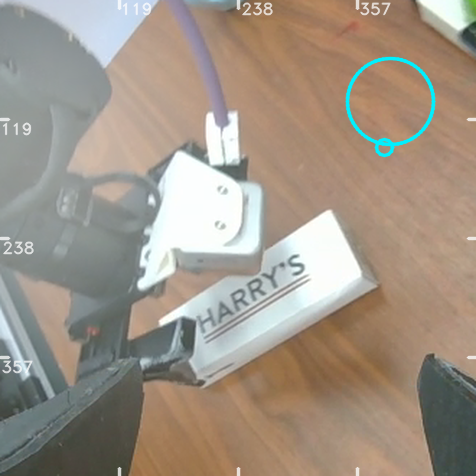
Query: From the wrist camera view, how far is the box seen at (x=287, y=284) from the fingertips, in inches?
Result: about 10.1 inches
